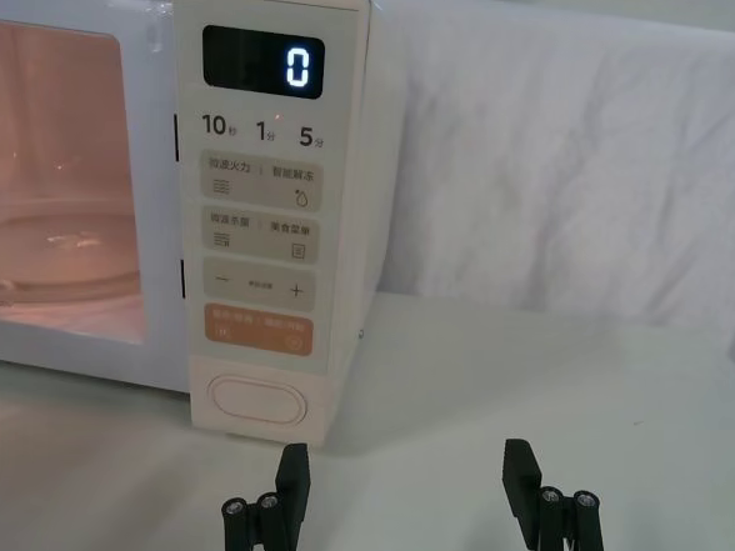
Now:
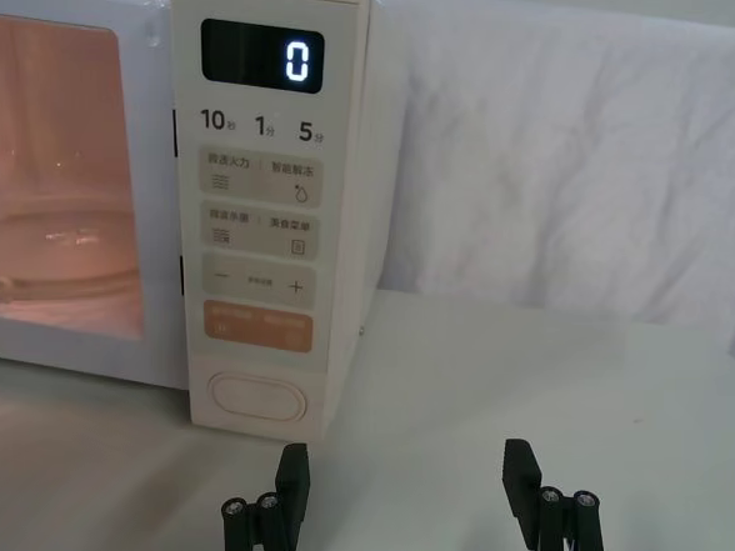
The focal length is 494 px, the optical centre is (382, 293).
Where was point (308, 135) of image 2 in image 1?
[308, 140]
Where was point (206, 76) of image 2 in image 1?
[208, 82]
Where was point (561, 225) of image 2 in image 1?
[561, 228]
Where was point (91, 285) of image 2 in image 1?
[92, 288]
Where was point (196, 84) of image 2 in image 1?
[198, 89]
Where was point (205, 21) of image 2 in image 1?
[206, 28]
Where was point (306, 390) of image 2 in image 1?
[306, 393]
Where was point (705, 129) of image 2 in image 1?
[703, 132]
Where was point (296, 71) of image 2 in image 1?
[297, 77]
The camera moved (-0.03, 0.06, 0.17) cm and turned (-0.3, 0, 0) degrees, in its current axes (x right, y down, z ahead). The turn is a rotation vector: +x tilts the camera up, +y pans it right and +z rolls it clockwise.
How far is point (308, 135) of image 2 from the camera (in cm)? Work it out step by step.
In image 1: (308, 140)
Lens distortion: small
With the camera's turn undone = (308, 140) rotated by (0.3, 0, 0) degrees = (308, 137)
Shift in y = 137 - 135 = 2 px, too small to triangulate
Estimated depth ≈ 21.6 cm
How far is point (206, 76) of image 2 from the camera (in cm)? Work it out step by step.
In image 1: (208, 82)
Lens distortion: small
With the camera's turn undone = (208, 82) rotated by (0.3, 0, 0) degrees = (208, 79)
Shift in y = 79 - 76 = 3 px, too small to triangulate
Estimated depth ≈ 21.0 cm
